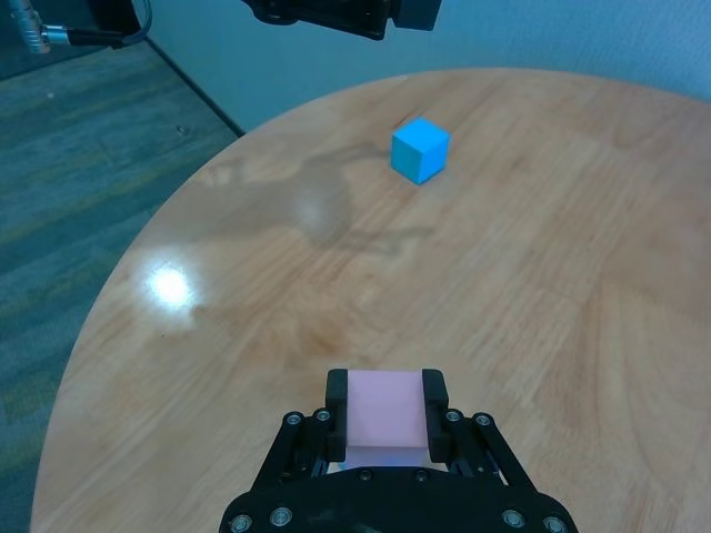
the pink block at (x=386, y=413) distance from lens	15.4 centimetres
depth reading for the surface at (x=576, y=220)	30.7 centimetres
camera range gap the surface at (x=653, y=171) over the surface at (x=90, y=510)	13.6 centimetres
